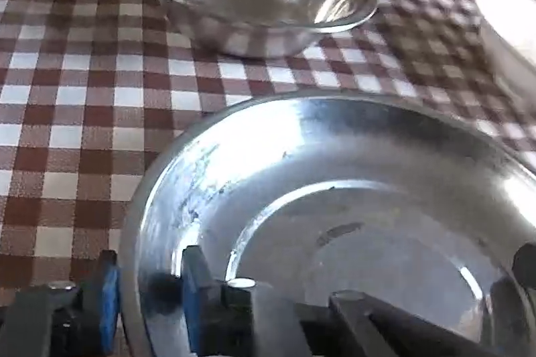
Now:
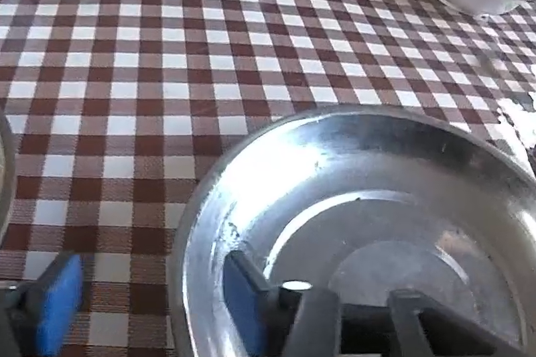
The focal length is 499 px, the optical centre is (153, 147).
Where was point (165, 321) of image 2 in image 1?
out of view
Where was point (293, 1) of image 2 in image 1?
hidden
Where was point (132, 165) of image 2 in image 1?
out of view
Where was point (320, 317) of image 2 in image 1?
on the gripper
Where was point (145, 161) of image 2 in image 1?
out of view
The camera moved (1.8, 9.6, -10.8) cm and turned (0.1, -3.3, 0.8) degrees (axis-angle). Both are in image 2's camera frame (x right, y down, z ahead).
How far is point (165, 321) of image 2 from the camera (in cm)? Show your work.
Match in image 1: out of view, so can't triangulate
Depth ≈ 19.1 cm
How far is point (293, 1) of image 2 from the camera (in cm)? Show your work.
Match in image 1: hidden, so can't triangulate
Depth ≈ 38.0 cm
